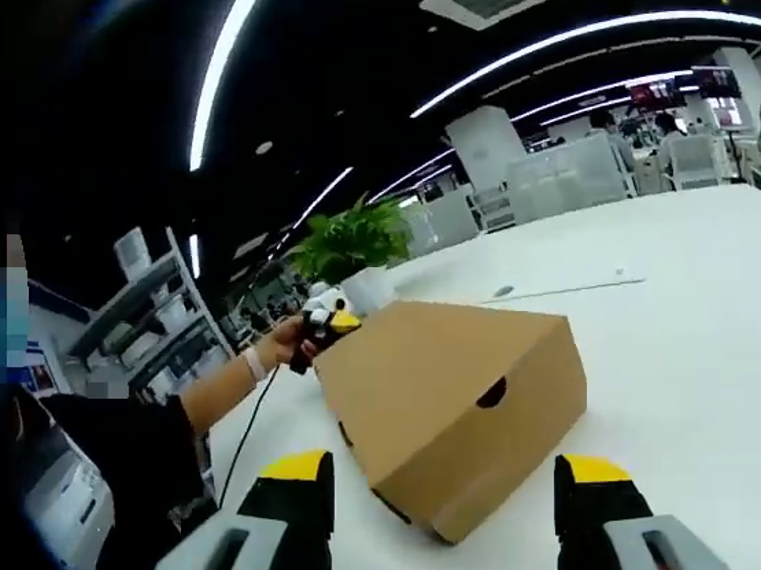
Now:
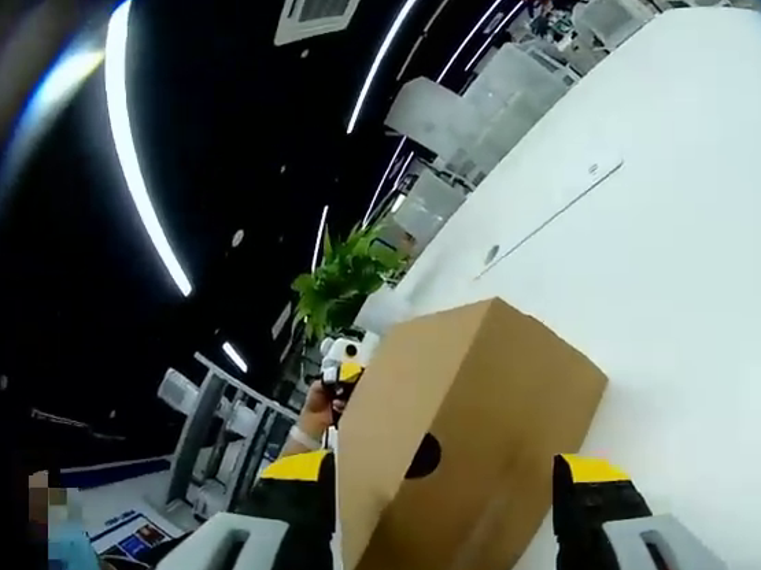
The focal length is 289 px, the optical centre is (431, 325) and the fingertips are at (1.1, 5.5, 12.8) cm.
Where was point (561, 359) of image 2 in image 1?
[573, 376]
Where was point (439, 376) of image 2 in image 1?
[501, 356]
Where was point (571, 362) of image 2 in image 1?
[577, 380]
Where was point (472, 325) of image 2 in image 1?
[540, 327]
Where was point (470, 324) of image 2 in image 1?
[539, 330]
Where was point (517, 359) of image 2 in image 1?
[556, 368]
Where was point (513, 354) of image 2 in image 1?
[556, 363]
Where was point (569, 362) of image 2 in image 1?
[576, 380]
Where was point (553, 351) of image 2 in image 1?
[572, 368]
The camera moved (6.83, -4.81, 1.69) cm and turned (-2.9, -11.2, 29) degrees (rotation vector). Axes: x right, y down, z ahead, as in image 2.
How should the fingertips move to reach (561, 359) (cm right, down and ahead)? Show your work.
Match in image 1: (573, 376)
Lens distortion: too large to triangulate
Estimated depth ≈ 14.5 cm
Right of the camera ≈ 7.1 cm
Down from the camera ≈ 1.9 cm
Offset = (right, down, depth) - fingertips = (7.1, 1.9, 14.5) - (1.1, 5.5, 12.8) = (6.0, -3.6, 1.7) cm
Would the fingertips close on that exact spot? no
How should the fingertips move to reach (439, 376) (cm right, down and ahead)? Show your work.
Match in image 1: (501, 356)
Lens distortion: small
Corrected for the turn = (501, 356) rotated by (2.9, 11.2, -29) degrees = (565, 288)
Shift in x = 565 - 439 = 126 px
Pixels from centre = 565 - 431 = 134 px
Depth = (focal length · move right - pixels from centre · move ahead) / shift = (289 · 6.83 - 134 · 1.69) / 126 = (1973.87 - 226.46) / 126 = 1747.41 / 126 = 13.9 cm
Right of the camera = (x - centre x) · depth / focal length = (439 - 431) · 13.9 / 289 = 0.4 cm
Down from the camera = (y - centre y) · depth / focal length = (376 - 325) · 13.9 / 289 = 2.5 cm
Offset = (right, down, depth) - fingertips = (0.4, 2.5, 13.9) - (1.1, 5.5, 12.8) = (-0.7, -3.0, 1.1) cm
Would the fingertips close on that exact spot? no
